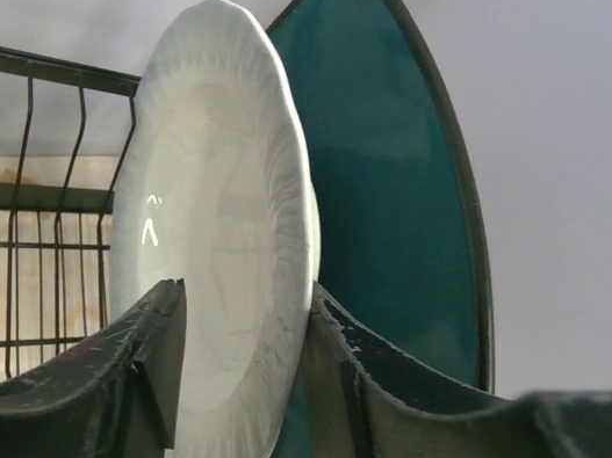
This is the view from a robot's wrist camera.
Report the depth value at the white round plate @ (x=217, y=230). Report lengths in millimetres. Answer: approx. 191 millimetres
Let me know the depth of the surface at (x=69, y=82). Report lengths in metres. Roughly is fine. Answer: approx. 0.23 metres
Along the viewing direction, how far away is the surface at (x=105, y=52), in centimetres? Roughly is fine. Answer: approx. 35 centimetres
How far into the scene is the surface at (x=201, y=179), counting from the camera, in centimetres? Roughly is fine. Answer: approx. 20 centimetres
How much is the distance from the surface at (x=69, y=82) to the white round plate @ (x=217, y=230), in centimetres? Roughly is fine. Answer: approx. 12 centimetres
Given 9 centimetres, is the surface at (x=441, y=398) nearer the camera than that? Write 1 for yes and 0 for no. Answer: 1
